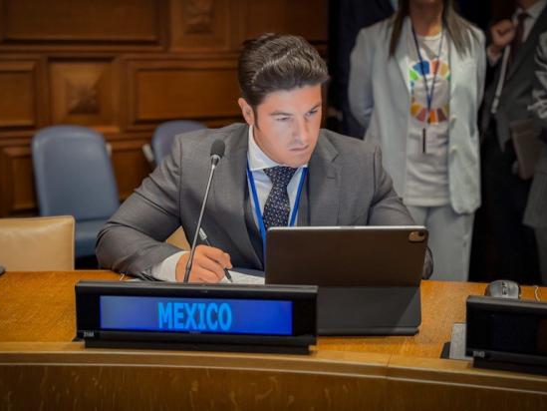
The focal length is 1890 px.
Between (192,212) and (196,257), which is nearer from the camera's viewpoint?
(196,257)

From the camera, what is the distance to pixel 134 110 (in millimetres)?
9772

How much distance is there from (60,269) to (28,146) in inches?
152

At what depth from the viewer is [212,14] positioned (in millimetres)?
10074

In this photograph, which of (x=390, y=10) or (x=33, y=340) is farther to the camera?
(x=390, y=10)

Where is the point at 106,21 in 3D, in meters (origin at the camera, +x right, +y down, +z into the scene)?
(-0.84, -0.92, 9.45)

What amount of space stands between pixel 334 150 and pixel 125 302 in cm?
155

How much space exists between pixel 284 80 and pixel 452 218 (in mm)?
3308

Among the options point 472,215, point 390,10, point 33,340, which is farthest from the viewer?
point 390,10

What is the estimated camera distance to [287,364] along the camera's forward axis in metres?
3.52

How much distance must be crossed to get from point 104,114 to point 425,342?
5.87 m

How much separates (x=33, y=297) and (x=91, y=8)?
4.96 m

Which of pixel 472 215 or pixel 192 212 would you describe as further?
pixel 472 215

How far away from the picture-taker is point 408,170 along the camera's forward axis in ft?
25.3

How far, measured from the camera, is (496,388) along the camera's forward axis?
11.0 ft

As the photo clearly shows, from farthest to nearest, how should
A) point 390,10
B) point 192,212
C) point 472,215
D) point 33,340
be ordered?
point 390,10 → point 472,215 → point 192,212 → point 33,340

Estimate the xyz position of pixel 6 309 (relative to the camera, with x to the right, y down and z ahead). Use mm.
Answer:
(-613, 239, 4347)

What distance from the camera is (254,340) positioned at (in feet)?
11.8

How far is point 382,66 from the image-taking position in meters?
7.77

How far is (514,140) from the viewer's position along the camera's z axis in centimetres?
848

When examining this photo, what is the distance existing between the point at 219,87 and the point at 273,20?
20.3 inches

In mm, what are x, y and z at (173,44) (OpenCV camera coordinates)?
(-521, -841, 9893)

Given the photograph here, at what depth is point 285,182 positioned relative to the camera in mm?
4912
